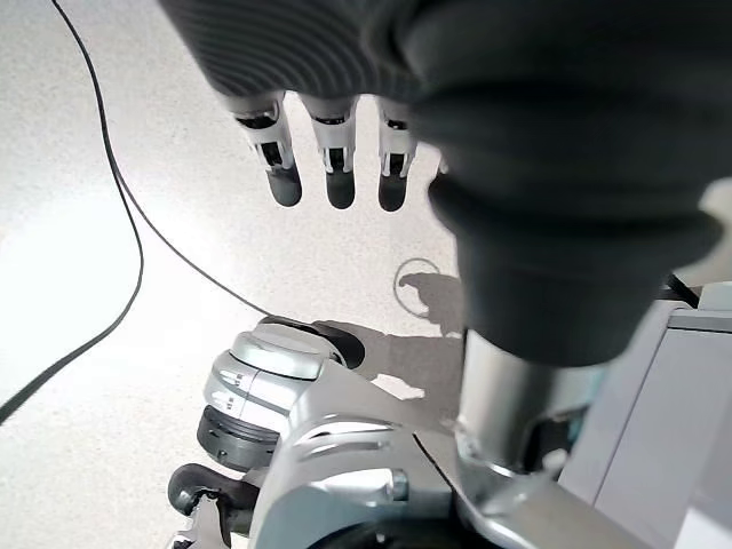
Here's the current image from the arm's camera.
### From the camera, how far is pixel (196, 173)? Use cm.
roughly 62.3cm

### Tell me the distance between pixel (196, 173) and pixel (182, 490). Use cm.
roughly 52.4cm

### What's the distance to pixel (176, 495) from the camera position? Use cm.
roughly 54.7cm

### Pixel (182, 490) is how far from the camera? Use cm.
roughly 55.0cm

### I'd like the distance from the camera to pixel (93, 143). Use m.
roughly 0.591m

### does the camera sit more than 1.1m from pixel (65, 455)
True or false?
false

